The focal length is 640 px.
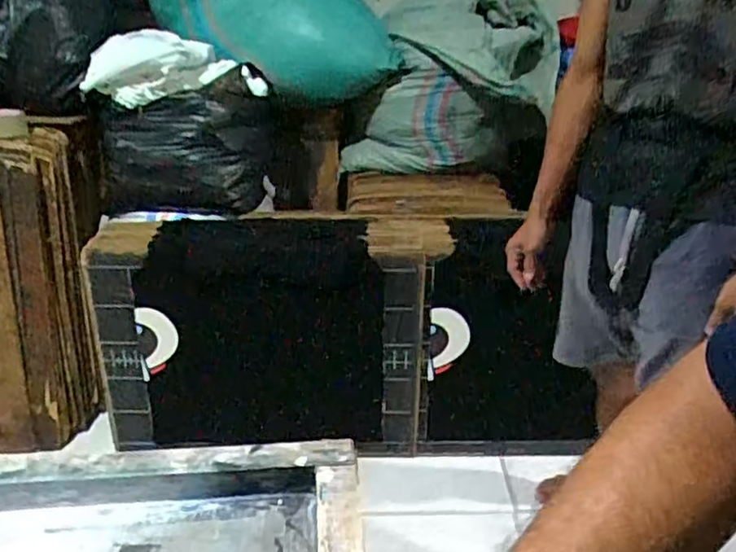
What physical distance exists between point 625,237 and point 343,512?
2.401 feet

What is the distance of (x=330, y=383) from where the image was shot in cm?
161.8

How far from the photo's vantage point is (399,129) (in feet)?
6.261

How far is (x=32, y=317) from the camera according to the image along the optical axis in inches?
67.03

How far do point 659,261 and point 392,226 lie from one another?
0.741 metres

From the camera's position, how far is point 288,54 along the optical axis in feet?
5.972

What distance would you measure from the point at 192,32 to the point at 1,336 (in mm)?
992

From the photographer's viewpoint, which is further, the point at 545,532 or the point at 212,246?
the point at 212,246

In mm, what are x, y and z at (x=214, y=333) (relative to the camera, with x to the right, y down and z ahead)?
(-382, 143, 1600)

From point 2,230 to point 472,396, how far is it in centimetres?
126.0

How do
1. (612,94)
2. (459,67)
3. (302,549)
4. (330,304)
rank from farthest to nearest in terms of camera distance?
(459,67) > (330,304) > (612,94) > (302,549)

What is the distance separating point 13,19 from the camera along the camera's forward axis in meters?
1.611

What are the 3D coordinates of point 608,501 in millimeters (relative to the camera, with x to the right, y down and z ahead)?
(128, 119, 341)

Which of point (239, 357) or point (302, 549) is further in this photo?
point (239, 357)

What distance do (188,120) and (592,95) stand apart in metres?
0.938

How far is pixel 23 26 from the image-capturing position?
162.0cm

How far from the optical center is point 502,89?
175.1 cm

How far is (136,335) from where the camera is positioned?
1.558m

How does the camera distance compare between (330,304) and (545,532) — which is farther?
(330,304)

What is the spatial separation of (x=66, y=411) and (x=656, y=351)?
4.866ft

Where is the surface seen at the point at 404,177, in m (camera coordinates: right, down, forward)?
(0.108, -0.294, 1.910)

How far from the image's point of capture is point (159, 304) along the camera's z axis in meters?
1.545

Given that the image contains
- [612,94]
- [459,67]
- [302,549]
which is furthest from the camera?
[459,67]
